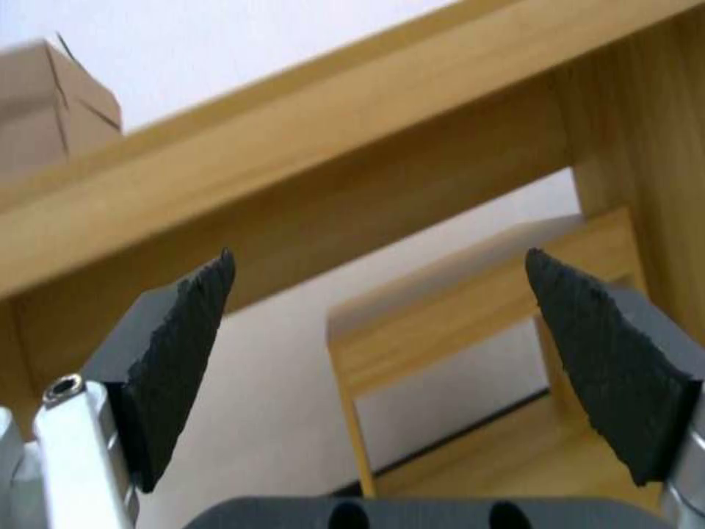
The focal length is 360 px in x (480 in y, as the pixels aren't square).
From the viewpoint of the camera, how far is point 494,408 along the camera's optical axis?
1179 millimetres

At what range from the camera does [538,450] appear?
83.5cm

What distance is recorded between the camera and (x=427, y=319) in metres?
0.587

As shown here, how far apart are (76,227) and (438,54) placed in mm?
468

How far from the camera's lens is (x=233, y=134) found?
0.435m

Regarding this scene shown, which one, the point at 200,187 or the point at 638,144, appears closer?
the point at 200,187

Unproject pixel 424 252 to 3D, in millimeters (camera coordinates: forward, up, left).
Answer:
(1125, 29, -220)

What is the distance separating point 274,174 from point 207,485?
981 mm

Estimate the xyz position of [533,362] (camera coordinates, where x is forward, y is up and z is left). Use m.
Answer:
(1.186, -0.245, -0.599)

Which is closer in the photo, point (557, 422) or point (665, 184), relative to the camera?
point (665, 184)

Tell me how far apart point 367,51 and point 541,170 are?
58.2 cm

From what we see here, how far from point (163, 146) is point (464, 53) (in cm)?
38.0

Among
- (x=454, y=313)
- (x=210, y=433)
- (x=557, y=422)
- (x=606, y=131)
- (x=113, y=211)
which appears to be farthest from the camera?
(x=210, y=433)

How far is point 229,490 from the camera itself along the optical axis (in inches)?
44.01

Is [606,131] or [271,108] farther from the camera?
[606,131]

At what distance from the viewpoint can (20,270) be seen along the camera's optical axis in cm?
42.2

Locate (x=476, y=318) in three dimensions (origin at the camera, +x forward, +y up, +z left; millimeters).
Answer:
(595, -67, -205)

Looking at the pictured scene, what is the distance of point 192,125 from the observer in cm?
43.2

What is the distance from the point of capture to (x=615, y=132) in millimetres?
711

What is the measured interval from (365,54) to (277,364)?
2.790 feet

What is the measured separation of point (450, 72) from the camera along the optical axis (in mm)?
442

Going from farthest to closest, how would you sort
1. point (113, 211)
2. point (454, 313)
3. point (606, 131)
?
point (606, 131)
point (454, 313)
point (113, 211)

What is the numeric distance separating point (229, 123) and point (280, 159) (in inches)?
2.76
